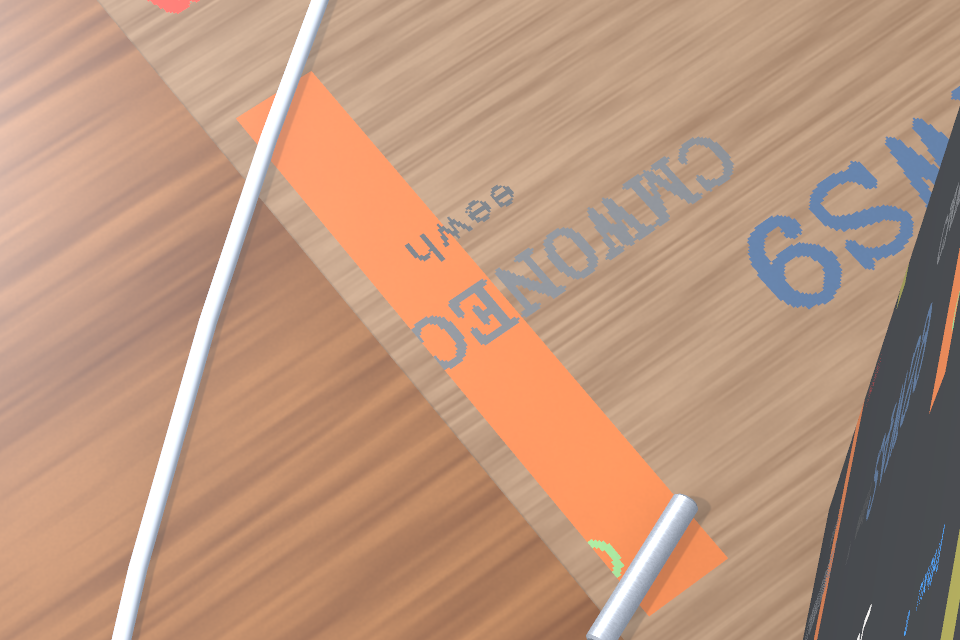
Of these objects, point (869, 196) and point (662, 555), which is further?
point (869, 196)

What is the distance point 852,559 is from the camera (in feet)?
1.154

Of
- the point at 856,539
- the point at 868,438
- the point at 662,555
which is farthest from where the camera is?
the point at 662,555

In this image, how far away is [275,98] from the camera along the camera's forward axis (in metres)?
0.506

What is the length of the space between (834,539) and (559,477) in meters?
0.070

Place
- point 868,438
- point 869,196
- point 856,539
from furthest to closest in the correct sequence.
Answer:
point 869,196
point 868,438
point 856,539

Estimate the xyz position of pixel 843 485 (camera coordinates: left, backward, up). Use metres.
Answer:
(-0.064, -0.430, -0.029)

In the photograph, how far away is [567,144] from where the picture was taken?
0.505m

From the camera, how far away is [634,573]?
1.496 ft

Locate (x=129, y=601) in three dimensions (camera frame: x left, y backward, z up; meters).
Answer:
(0.066, -0.456, -0.053)

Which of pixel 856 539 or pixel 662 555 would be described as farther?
pixel 662 555

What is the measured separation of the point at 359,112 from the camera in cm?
50.9

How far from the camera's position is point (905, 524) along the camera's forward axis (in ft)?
0.872

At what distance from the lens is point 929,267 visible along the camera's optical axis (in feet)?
1.061

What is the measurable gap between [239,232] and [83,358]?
40 millimetres

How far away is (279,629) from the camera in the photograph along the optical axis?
1.500 ft

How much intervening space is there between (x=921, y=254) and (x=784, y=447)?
13.1 centimetres

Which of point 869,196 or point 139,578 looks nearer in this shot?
point 139,578

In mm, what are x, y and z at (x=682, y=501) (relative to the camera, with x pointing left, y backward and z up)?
(-39, -462, -35)

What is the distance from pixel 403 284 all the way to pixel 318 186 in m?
0.029

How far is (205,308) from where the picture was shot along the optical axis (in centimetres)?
48.4

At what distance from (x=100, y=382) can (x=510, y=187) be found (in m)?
0.093

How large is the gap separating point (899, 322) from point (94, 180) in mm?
199
